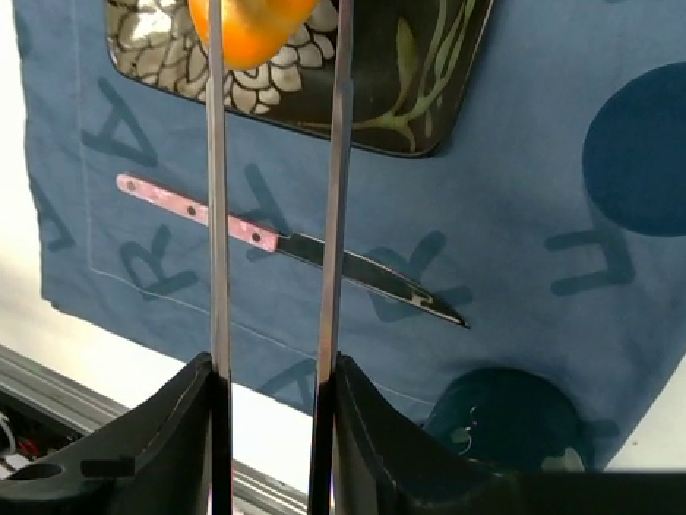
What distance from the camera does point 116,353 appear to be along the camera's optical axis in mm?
445

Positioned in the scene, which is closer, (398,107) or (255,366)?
(398,107)

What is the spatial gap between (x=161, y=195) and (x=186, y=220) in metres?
0.022

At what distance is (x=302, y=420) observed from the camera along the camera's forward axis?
0.397 meters

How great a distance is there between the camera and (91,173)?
37.4 centimetres

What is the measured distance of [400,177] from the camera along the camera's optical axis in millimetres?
298

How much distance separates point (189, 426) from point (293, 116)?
8.45 inches

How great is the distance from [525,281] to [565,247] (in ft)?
0.085

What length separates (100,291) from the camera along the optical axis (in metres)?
0.420

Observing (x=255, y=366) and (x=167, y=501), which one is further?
(x=255, y=366)

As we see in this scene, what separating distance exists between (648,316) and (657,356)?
22mm

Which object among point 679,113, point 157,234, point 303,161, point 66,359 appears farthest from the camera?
point 66,359

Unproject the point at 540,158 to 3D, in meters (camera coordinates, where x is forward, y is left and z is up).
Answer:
(0.272, -0.090, 0.045)

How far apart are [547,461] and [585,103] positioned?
16.1cm

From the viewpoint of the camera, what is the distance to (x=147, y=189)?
0.360 meters

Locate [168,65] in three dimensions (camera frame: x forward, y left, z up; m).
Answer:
(0.304, 0.092, 0.102)

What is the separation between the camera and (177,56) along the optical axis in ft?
0.997

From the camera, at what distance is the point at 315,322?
35.6 centimetres

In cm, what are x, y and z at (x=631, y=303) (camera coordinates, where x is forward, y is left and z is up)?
(28.2, -13.7, -2.2)

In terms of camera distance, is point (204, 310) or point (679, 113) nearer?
point (679, 113)

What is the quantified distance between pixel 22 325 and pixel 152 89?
0.908 ft

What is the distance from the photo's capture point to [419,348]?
0.335m

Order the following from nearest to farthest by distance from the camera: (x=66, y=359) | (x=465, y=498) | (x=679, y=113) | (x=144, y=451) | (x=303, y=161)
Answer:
(x=465, y=498) < (x=144, y=451) < (x=679, y=113) < (x=303, y=161) < (x=66, y=359)
